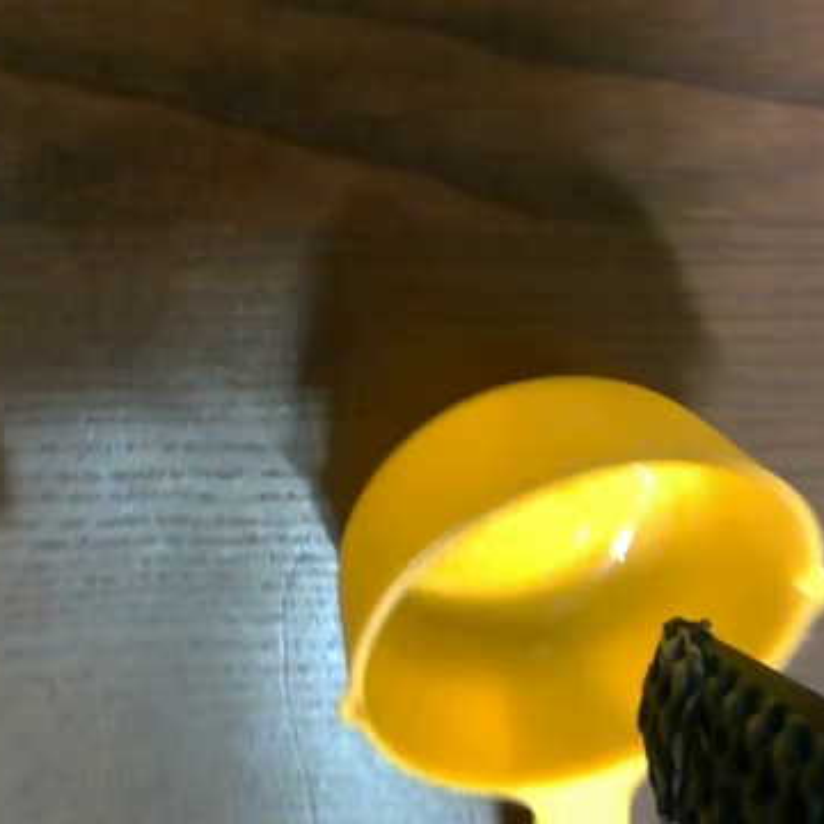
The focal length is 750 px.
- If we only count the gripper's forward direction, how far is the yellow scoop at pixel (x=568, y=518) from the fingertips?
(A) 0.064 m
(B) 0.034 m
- B
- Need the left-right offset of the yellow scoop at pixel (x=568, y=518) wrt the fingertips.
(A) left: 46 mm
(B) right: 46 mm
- B
